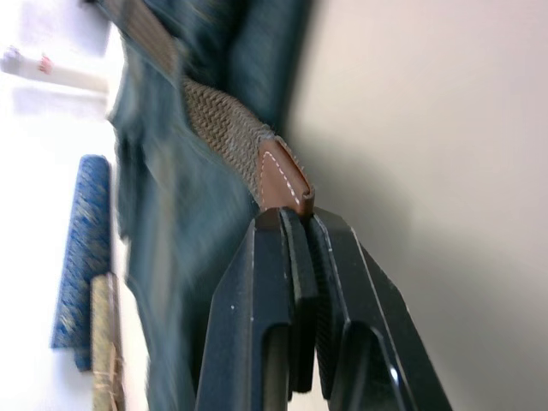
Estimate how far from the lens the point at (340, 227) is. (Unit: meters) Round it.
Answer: Approx. 0.07 m.
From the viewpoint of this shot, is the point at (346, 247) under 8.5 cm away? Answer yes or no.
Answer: Yes.
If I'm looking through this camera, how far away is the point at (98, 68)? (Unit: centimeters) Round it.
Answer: Approx. 79 cm.
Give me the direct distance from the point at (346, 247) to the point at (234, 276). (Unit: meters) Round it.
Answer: Approx. 0.02 m.
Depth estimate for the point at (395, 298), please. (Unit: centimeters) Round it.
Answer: Approx. 6 cm.
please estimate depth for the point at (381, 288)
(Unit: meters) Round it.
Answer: Approx. 0.06 m.
